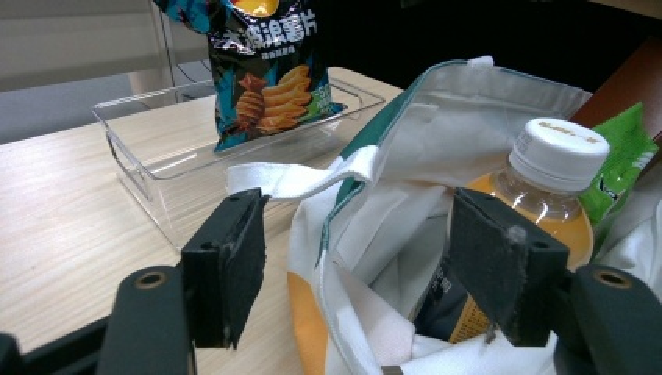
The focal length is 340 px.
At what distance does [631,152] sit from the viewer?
0.630 feet

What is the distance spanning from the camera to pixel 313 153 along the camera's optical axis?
39.7 cm

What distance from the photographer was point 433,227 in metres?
0.322

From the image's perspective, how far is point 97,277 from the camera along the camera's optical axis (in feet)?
0.829

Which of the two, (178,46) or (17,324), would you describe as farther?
(178,46)

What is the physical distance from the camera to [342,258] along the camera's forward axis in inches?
10.57

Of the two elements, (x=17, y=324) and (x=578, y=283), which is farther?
(x=17, y=324)

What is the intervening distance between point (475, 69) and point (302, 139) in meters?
0.182

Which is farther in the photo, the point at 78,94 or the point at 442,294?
the point at 78,94

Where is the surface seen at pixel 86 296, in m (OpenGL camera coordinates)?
(-0.174, -0.077, -0.240)

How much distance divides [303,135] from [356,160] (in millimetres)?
211

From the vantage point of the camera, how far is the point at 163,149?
40.2 cm

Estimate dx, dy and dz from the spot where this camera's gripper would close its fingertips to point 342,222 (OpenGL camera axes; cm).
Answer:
(-0.4, -0.8, -4.1)

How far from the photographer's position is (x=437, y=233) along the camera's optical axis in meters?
0.318

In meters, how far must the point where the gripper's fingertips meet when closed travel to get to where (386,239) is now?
0.190

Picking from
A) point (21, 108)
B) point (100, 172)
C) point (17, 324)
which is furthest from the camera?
point (21, 108)

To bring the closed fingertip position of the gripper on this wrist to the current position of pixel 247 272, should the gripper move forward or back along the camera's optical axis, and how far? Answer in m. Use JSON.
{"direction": "back", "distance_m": 0.032}

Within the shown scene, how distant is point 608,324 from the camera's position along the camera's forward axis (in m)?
0.051

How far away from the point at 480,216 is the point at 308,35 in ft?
0.965

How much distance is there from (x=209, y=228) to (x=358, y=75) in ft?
2.166

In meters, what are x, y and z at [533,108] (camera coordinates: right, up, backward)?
(0.182, 0.071, -0.304)

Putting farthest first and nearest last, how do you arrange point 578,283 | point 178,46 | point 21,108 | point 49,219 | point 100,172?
point 21,108 → point 178,46 → point 100,172 → point 49,219 → point 578,283

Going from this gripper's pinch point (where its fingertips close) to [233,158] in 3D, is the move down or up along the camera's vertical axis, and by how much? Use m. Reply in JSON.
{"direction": "up", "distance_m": 0.031}

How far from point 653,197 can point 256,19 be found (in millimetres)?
351

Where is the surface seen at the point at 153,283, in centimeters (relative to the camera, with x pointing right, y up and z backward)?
(-3.3, -1.8, -6.3)

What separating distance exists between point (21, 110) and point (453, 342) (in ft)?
7.569

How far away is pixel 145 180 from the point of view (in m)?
0.248
